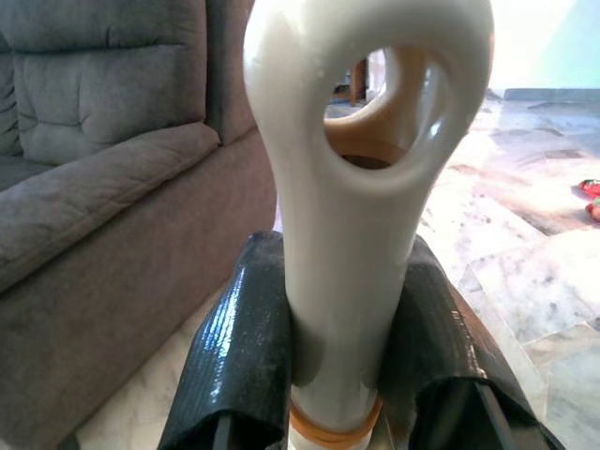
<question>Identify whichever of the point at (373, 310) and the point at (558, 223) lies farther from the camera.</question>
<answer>The point at (558, 223).</answer>
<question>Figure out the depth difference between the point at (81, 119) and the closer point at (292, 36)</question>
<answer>About 0.92 m.</answer>
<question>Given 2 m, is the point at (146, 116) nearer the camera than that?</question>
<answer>Yes.</answer>
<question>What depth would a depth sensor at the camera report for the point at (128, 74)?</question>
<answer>About 0.88 m.</answer>
